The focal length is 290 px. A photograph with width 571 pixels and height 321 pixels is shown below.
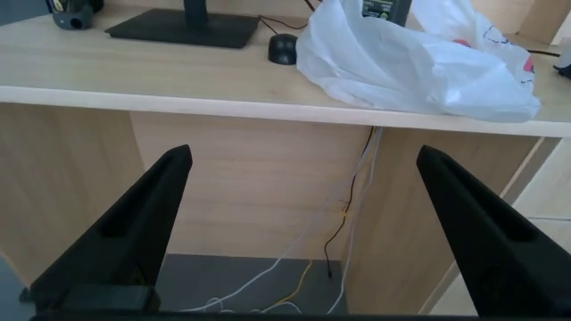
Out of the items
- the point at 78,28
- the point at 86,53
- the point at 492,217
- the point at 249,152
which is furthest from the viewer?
the point at 249,152

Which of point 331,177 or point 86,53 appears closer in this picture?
point 86,53

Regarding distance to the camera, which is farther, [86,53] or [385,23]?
[86,53]

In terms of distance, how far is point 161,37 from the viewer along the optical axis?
1.499ft

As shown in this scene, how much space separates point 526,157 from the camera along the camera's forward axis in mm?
354

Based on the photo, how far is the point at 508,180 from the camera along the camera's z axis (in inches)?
15.02

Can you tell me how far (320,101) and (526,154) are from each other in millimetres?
276

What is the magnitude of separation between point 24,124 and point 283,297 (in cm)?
90.5

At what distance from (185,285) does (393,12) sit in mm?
1082

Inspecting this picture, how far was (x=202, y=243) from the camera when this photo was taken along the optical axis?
3.722 feet

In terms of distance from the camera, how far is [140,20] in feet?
1.66

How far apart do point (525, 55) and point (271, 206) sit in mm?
784

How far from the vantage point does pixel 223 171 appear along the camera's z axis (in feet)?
2.99

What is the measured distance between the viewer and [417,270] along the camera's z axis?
1.964ft

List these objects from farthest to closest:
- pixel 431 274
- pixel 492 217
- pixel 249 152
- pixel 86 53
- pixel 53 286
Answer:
pixel 249 152 → pixel 431 274 → pixel 86 53 → pixel 492 217 → pixel 53 286

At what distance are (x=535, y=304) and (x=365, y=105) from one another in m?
0.26

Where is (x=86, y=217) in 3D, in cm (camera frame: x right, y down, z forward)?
(-46.7, 11.8, 68.4)

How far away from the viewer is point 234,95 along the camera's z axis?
0.31m

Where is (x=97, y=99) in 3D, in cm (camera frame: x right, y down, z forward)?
(-19.4, -7.2, 30.0)

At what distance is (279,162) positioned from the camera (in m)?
0.89

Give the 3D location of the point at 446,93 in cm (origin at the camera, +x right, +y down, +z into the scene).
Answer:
(13.2, -6.0, 22.9)

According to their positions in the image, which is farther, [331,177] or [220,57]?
[331,177]

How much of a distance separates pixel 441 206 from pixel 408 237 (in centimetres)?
58.7
